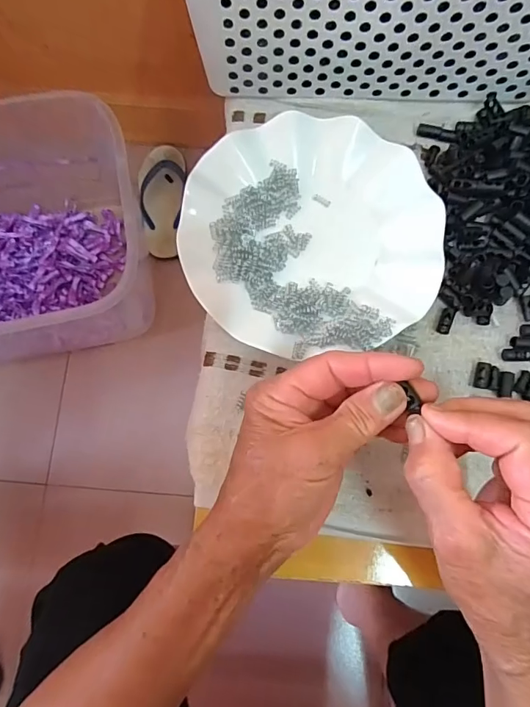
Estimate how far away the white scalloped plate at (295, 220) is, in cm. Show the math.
Endpoints: (177, 235), (443, 235)
True size: about 19.4 cm
Size in the image = 443 - 177 = 266 px
Focal length: about 440 px
Distance = focal length * true size / size in the image = 440 * 19.4 / 266 = 32.1 cm
